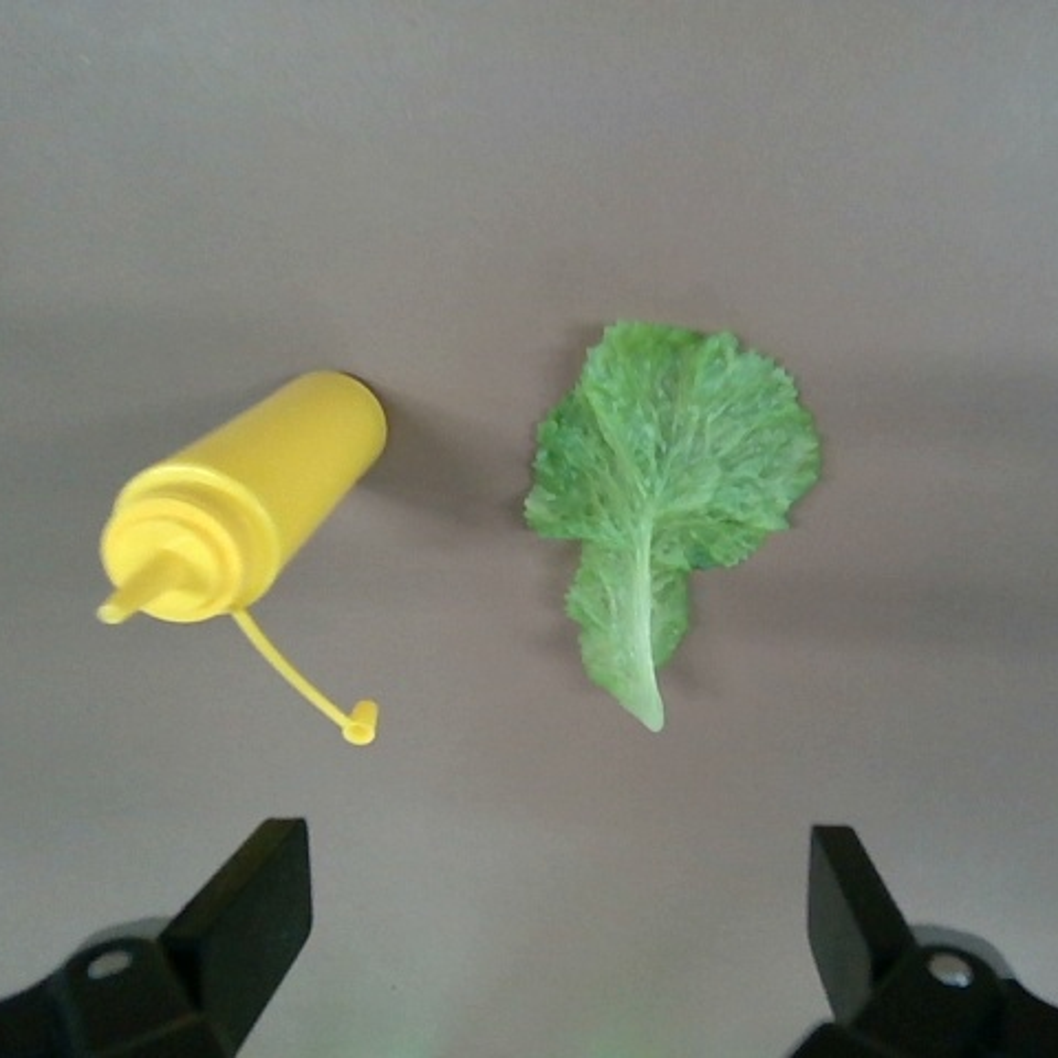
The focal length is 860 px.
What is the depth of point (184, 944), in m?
0.113
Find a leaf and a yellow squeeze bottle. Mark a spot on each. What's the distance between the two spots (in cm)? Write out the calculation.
Leaf: at (677, 457), depth: about 35.3 cm
Yellow squeeze bottle: at (203, 530), depth: about 23.2 cm
Gap in the image plane: about 14.0 cm
Depth gap = 35.3 - 23.2 = 12.1 cm
Distance = sqrt(gap in the image plane^2 + depth gap^2) = sqrt(14.0^2 + 12.1^2) = 18.5 cm
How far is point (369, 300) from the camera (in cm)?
35.0
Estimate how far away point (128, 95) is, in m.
0.322
